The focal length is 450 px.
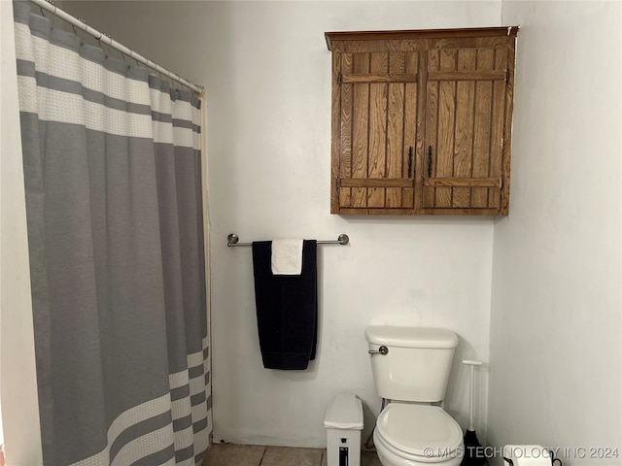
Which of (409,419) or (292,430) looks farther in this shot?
(292,430)

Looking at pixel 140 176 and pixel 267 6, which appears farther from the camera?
pixel 267 6

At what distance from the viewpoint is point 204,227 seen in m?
2.50

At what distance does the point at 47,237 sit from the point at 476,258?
1930 millimetres

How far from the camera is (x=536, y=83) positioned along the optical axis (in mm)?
1797

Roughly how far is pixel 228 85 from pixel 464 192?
4.40 feet

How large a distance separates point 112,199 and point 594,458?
172 centimetres

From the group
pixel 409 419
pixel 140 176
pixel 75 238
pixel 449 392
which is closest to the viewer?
pixel 75 238

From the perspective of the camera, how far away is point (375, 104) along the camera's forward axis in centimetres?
214

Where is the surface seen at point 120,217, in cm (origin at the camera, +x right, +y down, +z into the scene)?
(-69, -5, 164)

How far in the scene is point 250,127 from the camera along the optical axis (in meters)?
2.44

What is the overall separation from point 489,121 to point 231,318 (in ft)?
5.50

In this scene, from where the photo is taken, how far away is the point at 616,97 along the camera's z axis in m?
1.22

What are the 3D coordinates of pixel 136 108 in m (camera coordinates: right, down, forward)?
(-0.66, -0.47, 1.71)

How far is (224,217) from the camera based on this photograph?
2.51 metres

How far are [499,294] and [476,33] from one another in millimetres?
1237

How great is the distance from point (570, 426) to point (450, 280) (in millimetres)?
1023

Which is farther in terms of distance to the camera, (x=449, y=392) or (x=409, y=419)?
(x=449, y=392)

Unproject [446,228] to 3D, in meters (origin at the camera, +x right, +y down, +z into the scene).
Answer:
(0.70, -0.02, 2.36)

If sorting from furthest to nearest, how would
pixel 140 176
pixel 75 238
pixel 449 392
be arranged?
pixel 449 392 > pixel 140 176 > pixel 75 238

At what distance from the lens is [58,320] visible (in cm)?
137

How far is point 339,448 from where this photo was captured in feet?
7.07

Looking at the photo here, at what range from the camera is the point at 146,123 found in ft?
5.71
